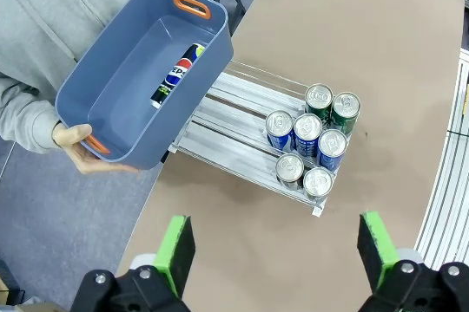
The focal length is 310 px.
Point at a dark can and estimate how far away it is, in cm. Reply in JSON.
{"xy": [332, 142], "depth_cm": 54.2}
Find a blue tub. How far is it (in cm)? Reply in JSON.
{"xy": [106, 94], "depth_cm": 51.7}
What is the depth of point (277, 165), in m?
0.555
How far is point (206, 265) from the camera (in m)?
0.619
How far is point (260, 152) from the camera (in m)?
0.689
